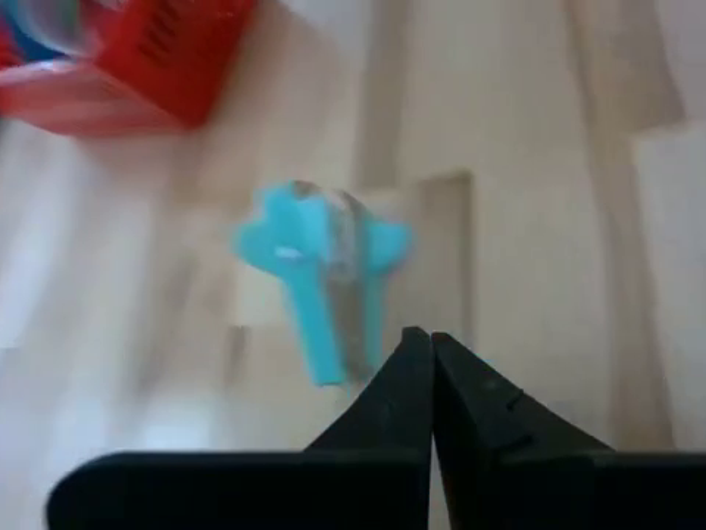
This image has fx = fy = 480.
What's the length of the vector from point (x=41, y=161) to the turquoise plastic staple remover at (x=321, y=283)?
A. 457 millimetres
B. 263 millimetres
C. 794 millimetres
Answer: B. 263 millimetres
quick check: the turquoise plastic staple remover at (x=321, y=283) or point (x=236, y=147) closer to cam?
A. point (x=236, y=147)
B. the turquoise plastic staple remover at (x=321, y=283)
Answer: B. the turquoise plastic staple remover at (x=321, y=283)
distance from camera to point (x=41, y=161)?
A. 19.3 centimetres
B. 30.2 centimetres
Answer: B. 30.2 centimetres
